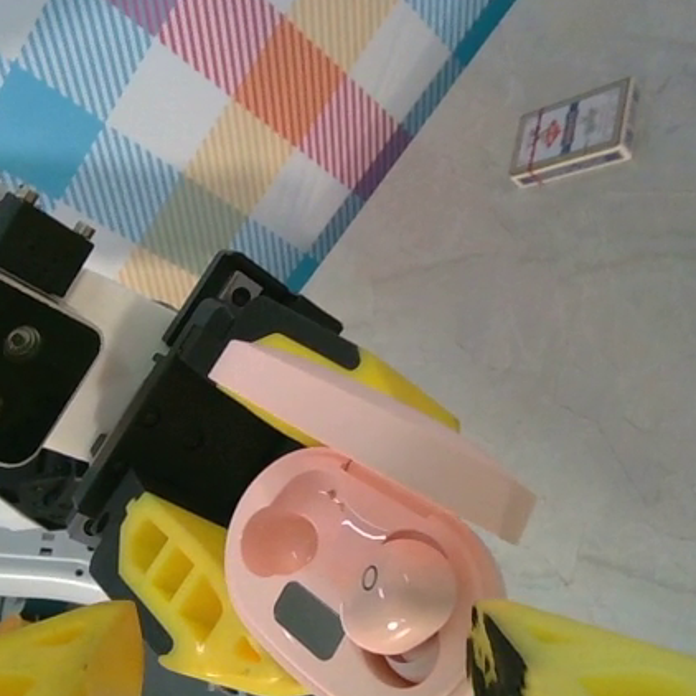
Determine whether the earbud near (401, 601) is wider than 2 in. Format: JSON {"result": false}
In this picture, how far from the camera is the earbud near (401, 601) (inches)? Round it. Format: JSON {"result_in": 4}
